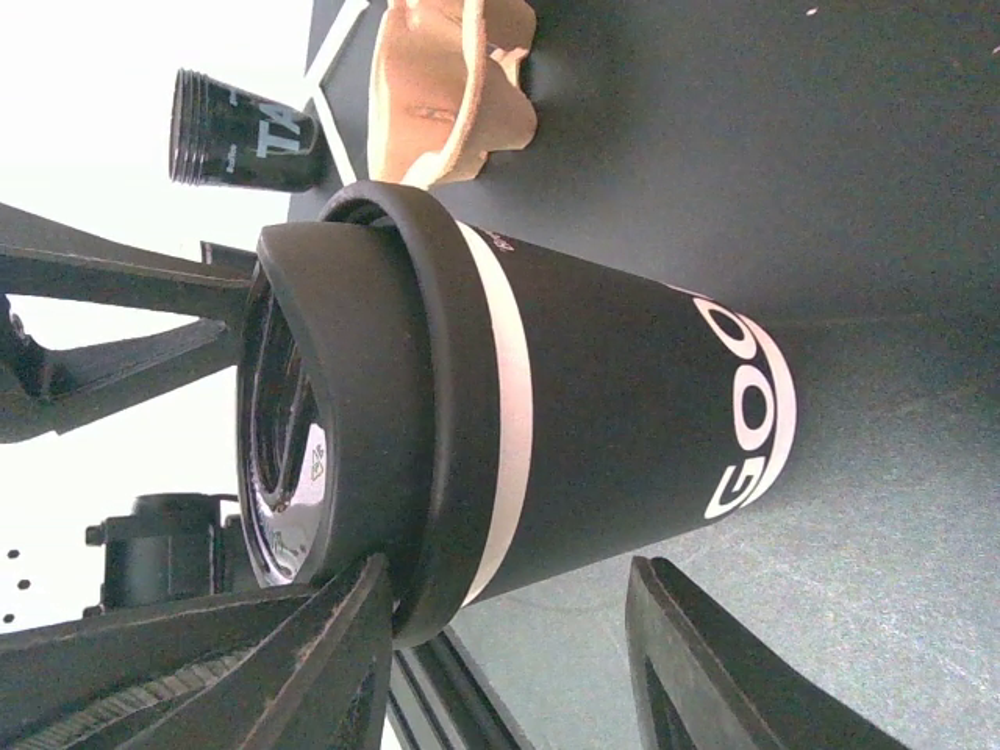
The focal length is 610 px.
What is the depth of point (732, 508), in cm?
14.6
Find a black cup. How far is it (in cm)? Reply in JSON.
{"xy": [238, 139], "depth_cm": 45.6}
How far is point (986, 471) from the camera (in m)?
0.121
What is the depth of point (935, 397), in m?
0.129
